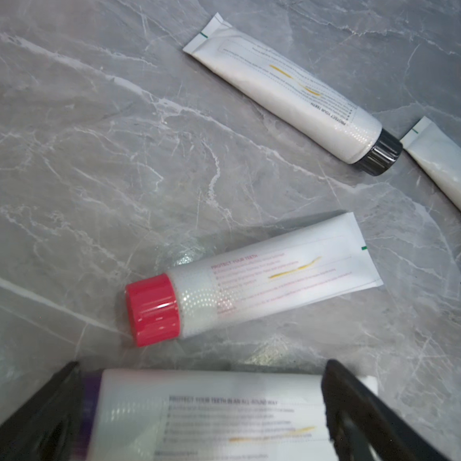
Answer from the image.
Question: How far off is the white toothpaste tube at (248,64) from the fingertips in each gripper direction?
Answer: right: 3.1 centimeters, up: 9.7 centimeters, forward: 15.1 centimeters

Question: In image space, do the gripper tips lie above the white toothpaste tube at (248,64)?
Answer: no

